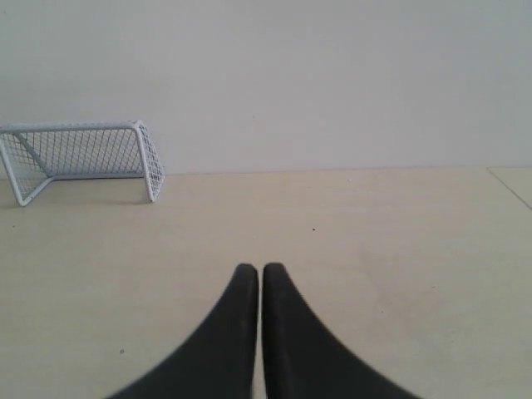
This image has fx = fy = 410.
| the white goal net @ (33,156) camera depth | 0.654 m |
